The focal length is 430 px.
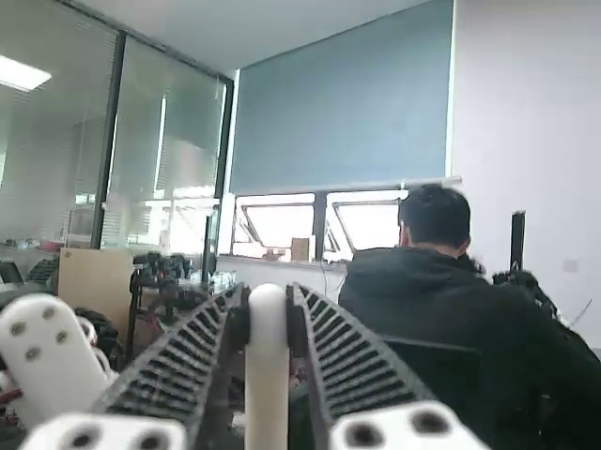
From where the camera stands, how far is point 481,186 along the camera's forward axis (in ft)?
7.449

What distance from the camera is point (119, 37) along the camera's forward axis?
3131mm

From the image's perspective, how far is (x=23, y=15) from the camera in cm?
269.4

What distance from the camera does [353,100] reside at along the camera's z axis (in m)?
2.858

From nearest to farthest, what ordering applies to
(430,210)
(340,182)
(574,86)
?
(430,210)
(574,86)
(340,182)

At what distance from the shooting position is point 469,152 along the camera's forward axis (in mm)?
2333

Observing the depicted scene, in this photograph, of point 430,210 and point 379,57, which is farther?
point 379,57

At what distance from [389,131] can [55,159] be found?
216.4 cm

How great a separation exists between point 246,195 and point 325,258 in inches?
36.27

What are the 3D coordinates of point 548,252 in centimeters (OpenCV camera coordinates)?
(121.1, 14.7, 202.9)

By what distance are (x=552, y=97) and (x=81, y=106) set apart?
112.33 inches

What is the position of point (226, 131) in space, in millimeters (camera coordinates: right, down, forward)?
(-576, -773, 3641)

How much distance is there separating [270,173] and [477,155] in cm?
151.1

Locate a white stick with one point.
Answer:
(267, 376)

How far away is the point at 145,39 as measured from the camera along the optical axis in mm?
3236

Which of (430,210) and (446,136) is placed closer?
(430,210)

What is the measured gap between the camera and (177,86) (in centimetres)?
344.1

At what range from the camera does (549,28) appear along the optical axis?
2.147 metres
